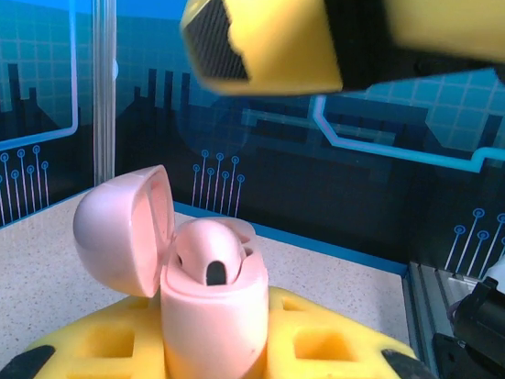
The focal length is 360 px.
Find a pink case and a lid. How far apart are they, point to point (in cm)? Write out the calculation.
Pink case: at (206, 266), depth: about 6.0 cm
Lid: at (125, 217), depth: about 6.1 cm
Difference in the image plane: about 1.6 cm
Depth difference = 6.1 - 6.0 = 0.1 cm
Total distance = sqrt(difference in the image plane^2 + depth difference^2) = sqrt(1.6^2 + 0.1^2) = 1.6 cm
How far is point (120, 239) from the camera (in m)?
0.060
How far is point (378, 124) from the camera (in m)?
0.651
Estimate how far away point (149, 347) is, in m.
0.062
